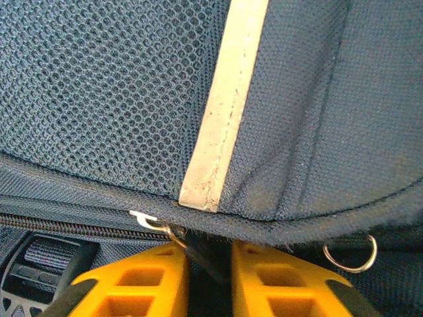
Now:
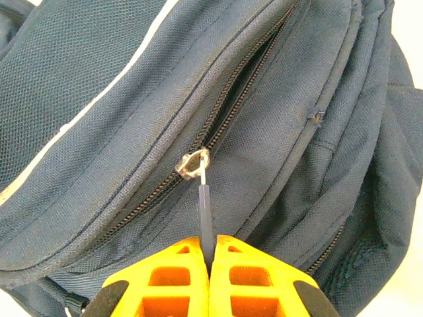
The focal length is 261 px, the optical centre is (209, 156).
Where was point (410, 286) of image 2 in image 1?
out of view
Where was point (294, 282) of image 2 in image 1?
on the gripper
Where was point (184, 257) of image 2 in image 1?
on the gripper
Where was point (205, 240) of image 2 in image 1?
moved
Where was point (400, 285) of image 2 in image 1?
out of view
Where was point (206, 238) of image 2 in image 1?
moved
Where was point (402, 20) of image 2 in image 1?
out of view
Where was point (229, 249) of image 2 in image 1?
on the gripper
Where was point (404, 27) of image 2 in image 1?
out of view
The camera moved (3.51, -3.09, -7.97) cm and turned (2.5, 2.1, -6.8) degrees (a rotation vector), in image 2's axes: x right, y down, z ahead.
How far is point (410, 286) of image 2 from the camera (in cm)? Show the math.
Same point in image 1: out of view, so can't triangulate
Estimated depth ≈ 14.7 cm
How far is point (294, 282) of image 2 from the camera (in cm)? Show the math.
Same point in image 1: it moves with the camera, so can't triangulate
Estimated depth ≈ 6.3 cm
